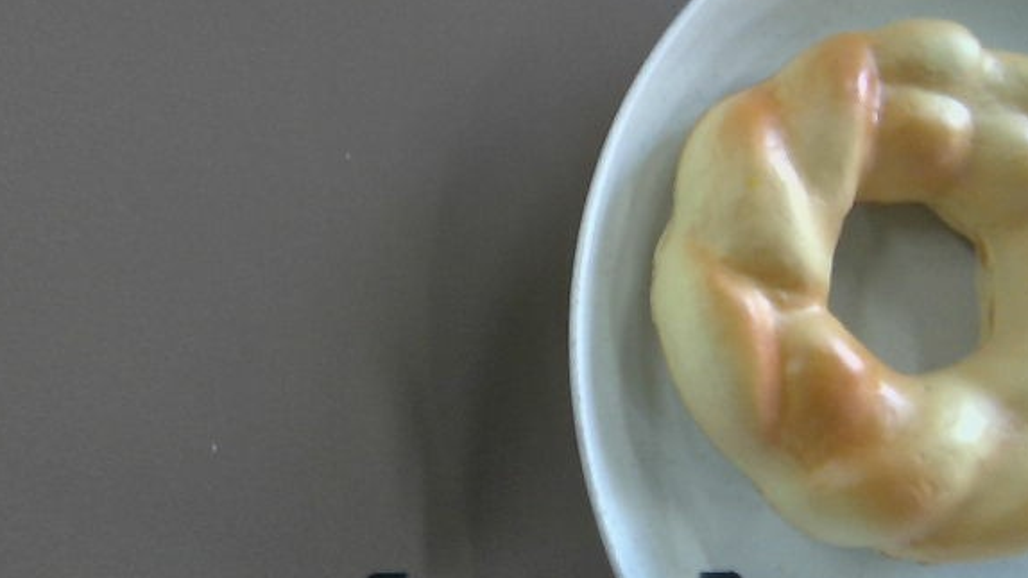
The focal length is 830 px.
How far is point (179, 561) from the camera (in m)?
0.163
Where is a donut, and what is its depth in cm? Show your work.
Pixel: (937, 466)
Opposite edges: (858, 33), (858, 546)
Size in the image = 546 - 33 = 513 px
Real size ≈ 10.0 cm
Distance = focal length * real size / size in the image = 830 * 10.0 / 513 = 16.2 cm
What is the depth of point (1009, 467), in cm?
15.7
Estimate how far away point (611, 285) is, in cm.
17.1
